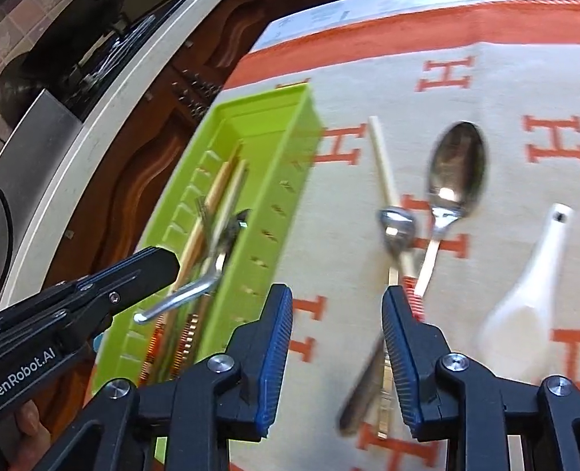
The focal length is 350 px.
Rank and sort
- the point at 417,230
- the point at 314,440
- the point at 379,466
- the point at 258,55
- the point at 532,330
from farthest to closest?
the point at 258,55 > the point at 417,230 > the point at 314,440 > the point at 379,466 > the point at 532,330

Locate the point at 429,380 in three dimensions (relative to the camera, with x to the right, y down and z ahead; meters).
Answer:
(0.032, 0.035, 0.074)

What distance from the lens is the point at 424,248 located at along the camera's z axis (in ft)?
0.688

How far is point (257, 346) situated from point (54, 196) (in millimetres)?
428

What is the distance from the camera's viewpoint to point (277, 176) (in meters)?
0.250

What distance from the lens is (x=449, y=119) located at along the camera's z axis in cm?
24.3

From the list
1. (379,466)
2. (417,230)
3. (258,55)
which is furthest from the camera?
(258,55)

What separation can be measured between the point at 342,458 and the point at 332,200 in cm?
18.3

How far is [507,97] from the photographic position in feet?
0.733

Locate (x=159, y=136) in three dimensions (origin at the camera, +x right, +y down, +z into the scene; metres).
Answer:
(-0.217, -0.158, 0.538)

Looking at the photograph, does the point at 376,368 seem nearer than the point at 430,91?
Yes

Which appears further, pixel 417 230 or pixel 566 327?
pixel 417 230

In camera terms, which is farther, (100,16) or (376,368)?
(100,16)

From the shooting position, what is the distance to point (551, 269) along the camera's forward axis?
6.07 inches

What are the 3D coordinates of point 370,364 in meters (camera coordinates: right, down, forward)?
(0.045, 0.076, 0.192)

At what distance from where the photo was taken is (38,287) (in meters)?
0.369

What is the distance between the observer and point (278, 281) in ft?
0.846

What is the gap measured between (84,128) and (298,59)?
0.326 meters

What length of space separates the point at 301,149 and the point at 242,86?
21.9 cm

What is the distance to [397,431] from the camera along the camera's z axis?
6.56 inches

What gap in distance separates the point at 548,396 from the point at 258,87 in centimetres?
43.2

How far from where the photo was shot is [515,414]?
6.0 centimetres

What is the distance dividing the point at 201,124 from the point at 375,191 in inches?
7.55
